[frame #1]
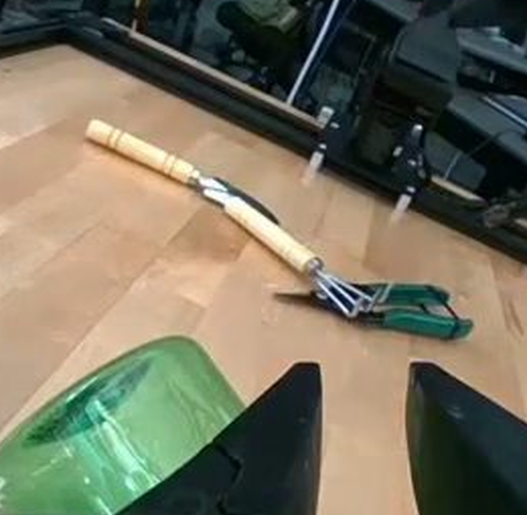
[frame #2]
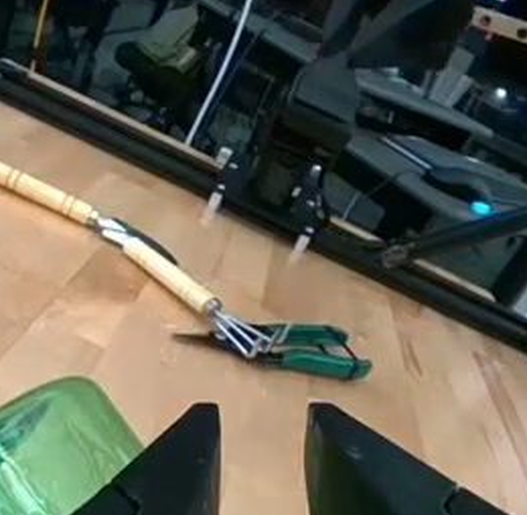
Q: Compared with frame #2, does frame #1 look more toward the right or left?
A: Left
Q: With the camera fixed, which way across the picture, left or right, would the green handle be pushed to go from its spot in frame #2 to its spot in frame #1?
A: Right
